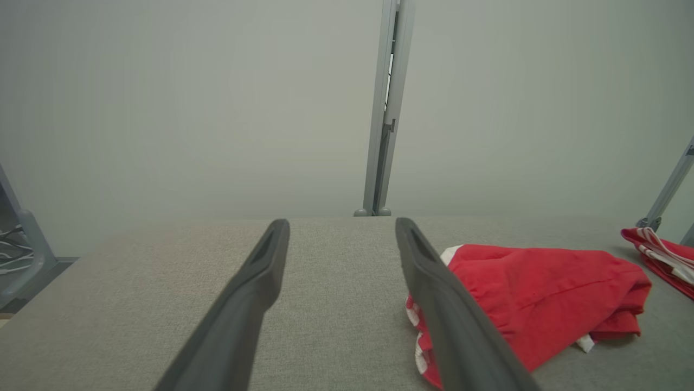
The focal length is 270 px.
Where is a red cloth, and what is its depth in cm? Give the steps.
Location: (555, 295)
Edge pixels: (545, 361), (551, 248)
Size in pixels = √((551 − 545)² + (361 − 248)²) = 113 px
Real size ≈ 10.7 cm
Distance from the camera = focal length × real size / size in pixels = 270 × 10.7 / 113 = 25.6 cm
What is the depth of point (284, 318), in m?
0.274
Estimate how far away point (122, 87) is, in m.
0.597
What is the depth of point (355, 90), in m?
0.653
